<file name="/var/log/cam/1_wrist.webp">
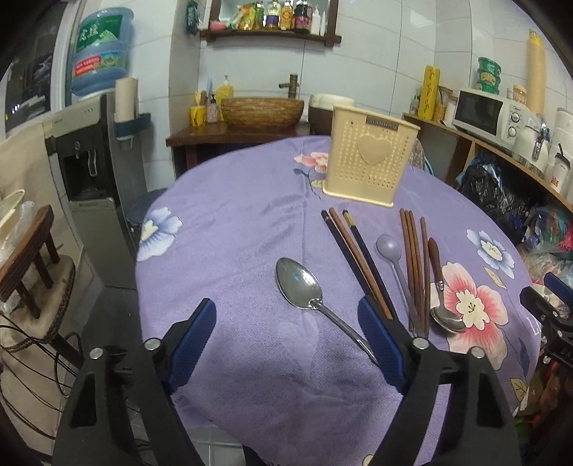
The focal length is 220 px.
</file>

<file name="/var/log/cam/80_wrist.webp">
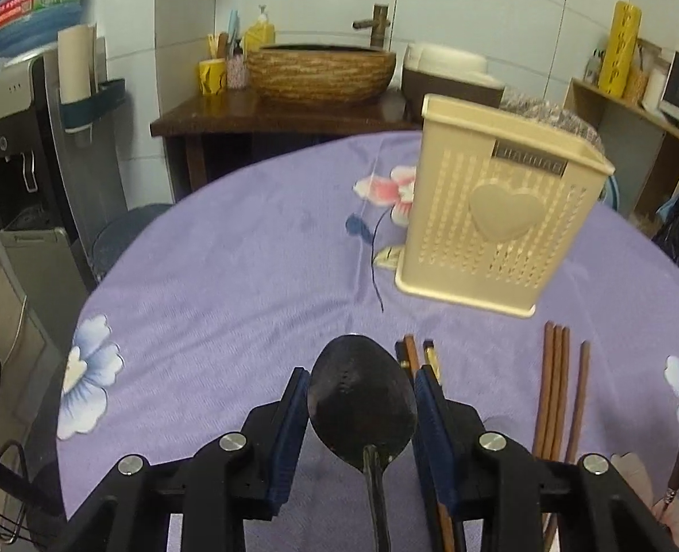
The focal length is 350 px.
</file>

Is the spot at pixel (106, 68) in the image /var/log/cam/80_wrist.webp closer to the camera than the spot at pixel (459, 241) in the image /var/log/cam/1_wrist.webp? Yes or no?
no
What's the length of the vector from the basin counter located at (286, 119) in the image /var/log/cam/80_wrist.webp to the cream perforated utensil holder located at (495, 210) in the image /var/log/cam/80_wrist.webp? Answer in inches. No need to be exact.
24
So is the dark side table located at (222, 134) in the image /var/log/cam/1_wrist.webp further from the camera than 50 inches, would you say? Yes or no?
no
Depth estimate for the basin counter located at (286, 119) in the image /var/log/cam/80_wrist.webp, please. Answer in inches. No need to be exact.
28
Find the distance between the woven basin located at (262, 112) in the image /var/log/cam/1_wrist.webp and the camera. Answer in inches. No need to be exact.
29
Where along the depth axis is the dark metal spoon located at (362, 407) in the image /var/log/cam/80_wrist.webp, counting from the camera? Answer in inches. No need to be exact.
4
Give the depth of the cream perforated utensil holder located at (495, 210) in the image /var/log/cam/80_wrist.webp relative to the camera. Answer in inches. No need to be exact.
9
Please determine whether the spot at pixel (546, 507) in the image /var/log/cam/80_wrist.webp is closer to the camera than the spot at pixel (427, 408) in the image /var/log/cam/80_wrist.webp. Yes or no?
yes
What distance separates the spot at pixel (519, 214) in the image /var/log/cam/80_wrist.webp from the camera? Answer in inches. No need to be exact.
9
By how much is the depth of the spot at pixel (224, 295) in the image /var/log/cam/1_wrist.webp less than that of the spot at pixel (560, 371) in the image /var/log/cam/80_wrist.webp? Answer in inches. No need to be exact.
2
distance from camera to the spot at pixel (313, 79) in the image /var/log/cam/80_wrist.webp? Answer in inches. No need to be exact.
27
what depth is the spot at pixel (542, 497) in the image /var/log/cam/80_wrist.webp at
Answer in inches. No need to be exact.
2
